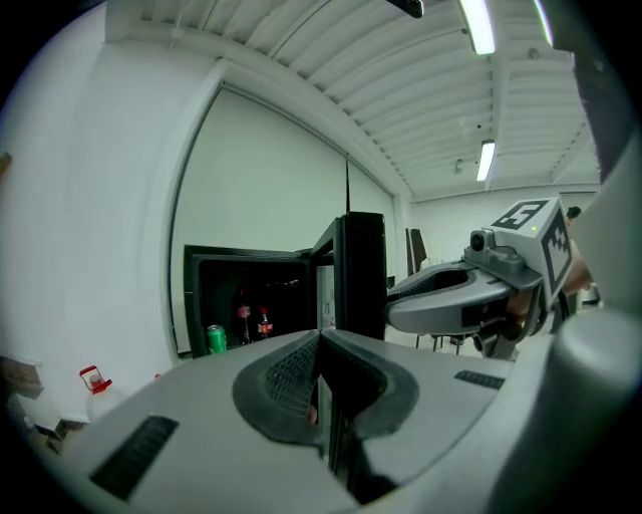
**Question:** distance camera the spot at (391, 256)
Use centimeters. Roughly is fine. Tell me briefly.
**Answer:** Looks like 286 centimeters.

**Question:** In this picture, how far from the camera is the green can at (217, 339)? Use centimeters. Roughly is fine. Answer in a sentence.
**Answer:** That's 40 centimeters.

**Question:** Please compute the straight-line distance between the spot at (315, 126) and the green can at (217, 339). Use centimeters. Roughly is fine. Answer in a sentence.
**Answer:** The distance is about 209 centimeters.

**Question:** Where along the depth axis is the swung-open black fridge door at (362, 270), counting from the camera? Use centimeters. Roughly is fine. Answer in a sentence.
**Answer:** It's roughly 13 centimeters from the lens.

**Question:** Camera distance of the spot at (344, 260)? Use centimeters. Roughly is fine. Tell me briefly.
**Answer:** Looks like 14 centimeters.

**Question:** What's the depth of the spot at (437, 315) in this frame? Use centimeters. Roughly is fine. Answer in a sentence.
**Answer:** The camera is 9 centimeters from the spot at (437, 315).

